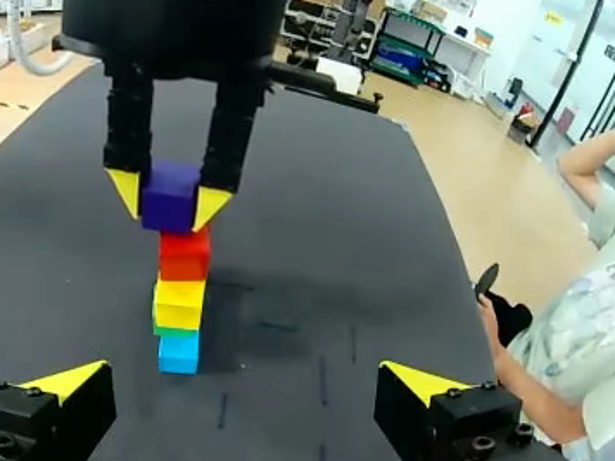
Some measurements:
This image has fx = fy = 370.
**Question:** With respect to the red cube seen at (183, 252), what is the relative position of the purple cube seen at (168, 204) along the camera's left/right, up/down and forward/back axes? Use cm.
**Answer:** left by 1 cm; up by 3 cm; back by 1 cm

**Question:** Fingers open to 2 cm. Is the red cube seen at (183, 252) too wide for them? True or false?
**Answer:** true

